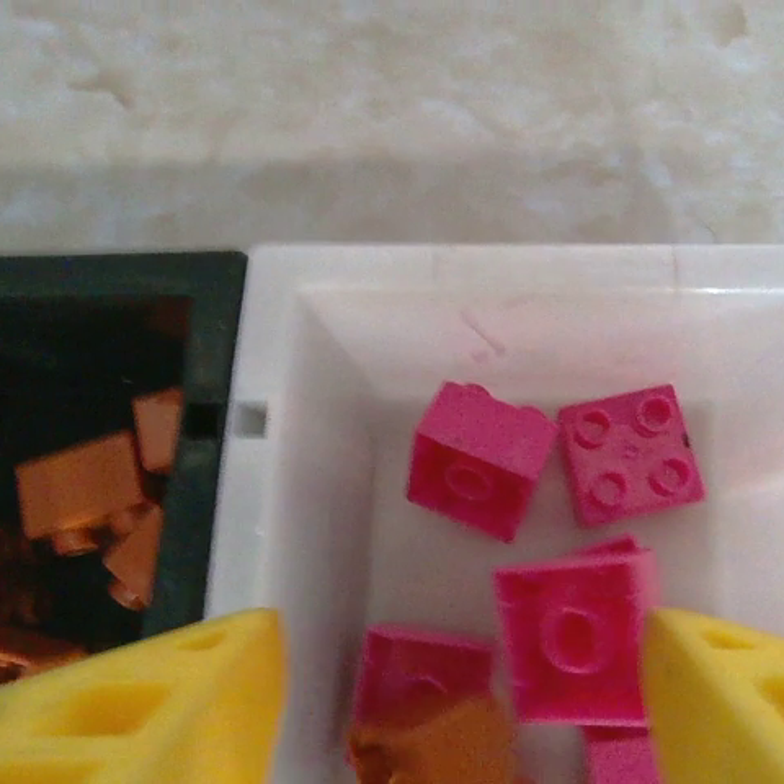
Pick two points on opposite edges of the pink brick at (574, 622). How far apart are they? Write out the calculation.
True size ≈ 3.4 cm
Edge pixels: (574, 557), (574, 724)
Size in pixels = 724 - 557 = 167 px
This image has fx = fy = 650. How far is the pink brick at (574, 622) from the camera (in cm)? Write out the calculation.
Depth = focal length * true size / size in pixels = 650 * 3.4 / 167 = 13.2 cm
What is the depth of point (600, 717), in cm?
13.2
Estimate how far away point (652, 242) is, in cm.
20.3
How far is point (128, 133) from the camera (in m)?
0.231
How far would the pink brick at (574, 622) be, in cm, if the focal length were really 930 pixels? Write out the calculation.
Depth = focal length * true size / size in pixels = 930 * 3.4 / 167 = 18.9 cm
